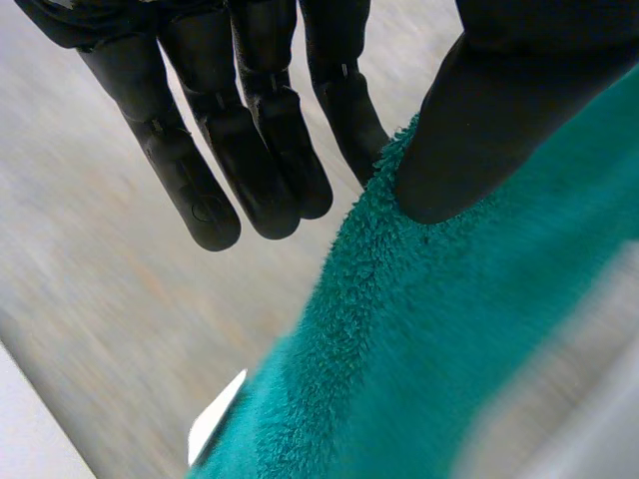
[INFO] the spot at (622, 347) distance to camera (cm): 57.3
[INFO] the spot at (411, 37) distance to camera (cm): 71.2
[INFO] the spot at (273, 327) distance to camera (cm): 59.1
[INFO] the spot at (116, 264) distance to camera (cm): 62.0
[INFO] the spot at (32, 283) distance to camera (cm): 61.6
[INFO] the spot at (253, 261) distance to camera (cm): 61.7
